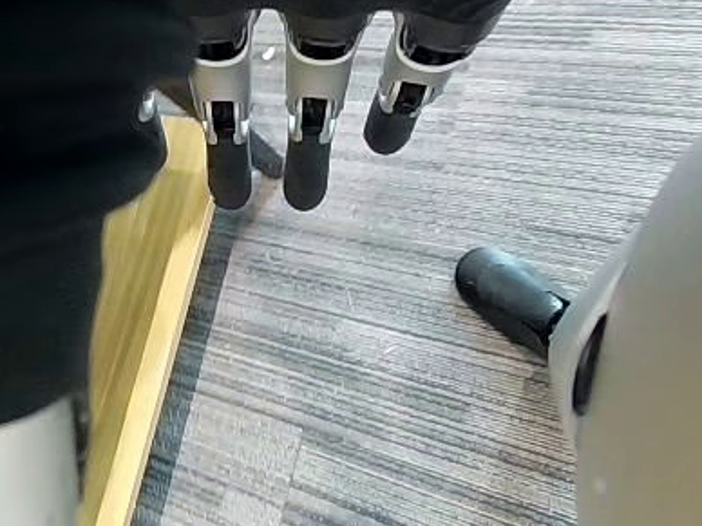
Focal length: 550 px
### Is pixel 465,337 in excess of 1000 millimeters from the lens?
No.

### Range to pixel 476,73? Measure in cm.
58.2 centimeters or so.

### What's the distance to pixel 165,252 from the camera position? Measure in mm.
Approximately 533 millimeters.

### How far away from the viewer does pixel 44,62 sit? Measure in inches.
Around 1.6 inches.

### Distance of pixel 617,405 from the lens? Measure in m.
It's 0.158 meters away.

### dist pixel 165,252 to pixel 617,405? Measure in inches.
Close to 18.0 inches.

